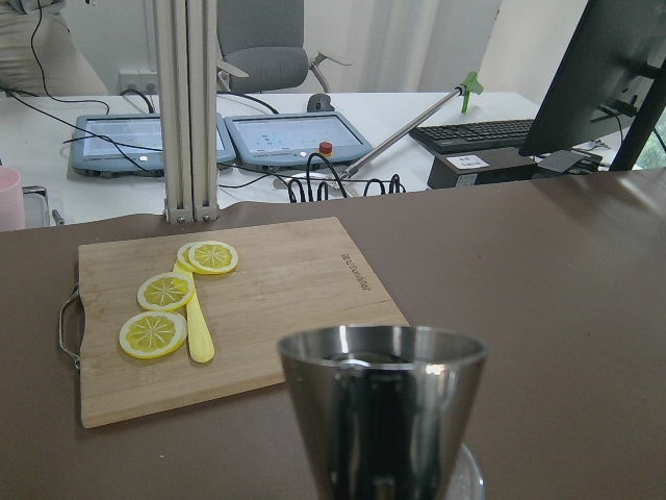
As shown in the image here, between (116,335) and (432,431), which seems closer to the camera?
(432,431)

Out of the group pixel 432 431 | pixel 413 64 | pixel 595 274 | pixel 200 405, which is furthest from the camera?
pixel 413 64

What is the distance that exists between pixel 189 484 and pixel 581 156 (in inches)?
44.28

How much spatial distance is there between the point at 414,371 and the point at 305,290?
0.366 metres

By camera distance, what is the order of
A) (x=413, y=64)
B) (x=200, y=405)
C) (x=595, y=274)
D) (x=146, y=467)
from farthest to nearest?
(x=413, y=64) → (x=595, y=274) → (x=200, y=405) → (x=146, y=467)

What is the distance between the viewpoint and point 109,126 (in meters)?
0.994

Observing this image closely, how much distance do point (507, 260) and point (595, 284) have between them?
4.86 inches

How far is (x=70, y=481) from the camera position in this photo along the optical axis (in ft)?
1.228

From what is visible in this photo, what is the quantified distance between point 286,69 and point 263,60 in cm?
12.2

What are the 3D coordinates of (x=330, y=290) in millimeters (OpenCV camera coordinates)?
(-4, 44, 565)

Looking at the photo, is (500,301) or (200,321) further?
(500,301)

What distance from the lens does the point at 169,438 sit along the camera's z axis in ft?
1.355

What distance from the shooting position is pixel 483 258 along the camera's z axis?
2.243ft

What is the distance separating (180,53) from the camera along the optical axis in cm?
51.6

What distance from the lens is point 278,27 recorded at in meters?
2.084

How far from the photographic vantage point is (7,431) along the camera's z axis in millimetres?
398

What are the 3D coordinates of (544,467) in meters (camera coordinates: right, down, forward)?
(0.193, 0.196, 0.440)

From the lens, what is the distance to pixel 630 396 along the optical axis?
52.2cm

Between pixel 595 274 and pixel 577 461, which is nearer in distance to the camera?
pixel 577 461

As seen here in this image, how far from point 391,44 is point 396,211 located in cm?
224.4

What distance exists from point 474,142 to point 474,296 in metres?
0.695

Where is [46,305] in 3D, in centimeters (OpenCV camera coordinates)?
(-30.2, 5.6, 50.7)

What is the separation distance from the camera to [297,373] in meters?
0.214
